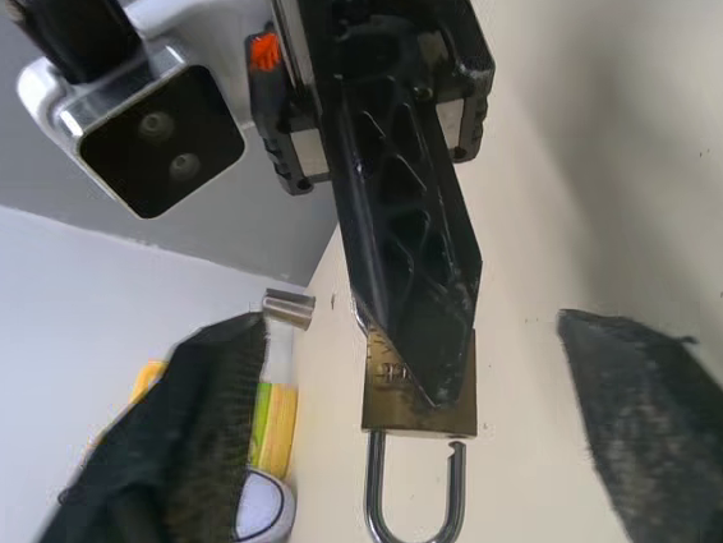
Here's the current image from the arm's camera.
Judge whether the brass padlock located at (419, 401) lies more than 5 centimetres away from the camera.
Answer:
yes
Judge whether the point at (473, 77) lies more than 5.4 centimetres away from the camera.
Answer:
yes
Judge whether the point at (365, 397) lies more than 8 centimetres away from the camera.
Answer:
yes
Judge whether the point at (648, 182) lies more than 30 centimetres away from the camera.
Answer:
no
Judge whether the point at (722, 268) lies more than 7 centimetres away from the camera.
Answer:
yes
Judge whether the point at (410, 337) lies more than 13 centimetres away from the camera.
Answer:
no
